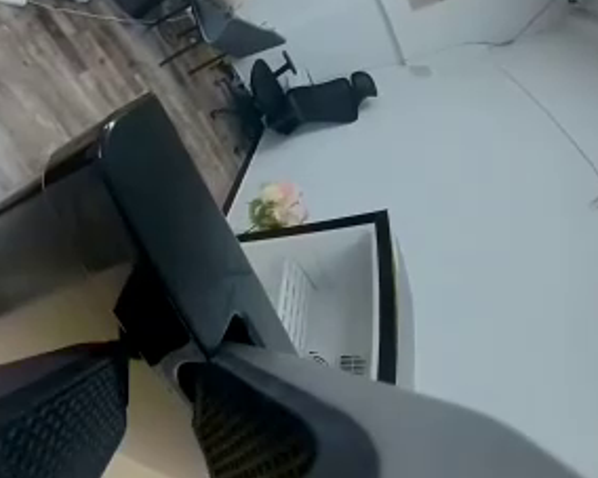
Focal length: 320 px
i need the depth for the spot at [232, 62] Around 2.71 metres.
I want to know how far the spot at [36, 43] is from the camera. Around 0.98 metres.
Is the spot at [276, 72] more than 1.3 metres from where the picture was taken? Yes.
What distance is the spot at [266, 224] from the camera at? Around 0.74 metres.
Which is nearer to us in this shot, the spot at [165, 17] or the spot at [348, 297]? The spot at [348, 297].
